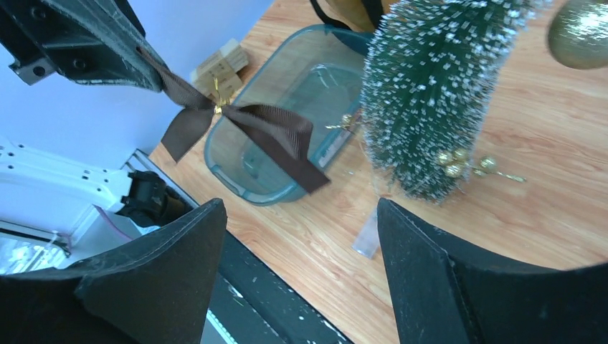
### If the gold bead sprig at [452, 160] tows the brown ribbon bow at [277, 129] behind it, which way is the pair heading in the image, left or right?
Right.

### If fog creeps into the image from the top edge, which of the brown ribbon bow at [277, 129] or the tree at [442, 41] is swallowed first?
The tree.

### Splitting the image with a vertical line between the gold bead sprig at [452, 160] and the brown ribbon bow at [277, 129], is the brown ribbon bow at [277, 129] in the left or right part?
Left.

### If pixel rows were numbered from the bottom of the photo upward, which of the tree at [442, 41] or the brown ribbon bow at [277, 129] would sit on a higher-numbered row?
The tree.

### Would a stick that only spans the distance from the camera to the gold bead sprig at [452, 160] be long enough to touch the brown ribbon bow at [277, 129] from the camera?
Yes.

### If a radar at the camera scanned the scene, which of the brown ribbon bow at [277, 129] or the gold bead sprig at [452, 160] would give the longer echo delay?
The gold bead sprig.

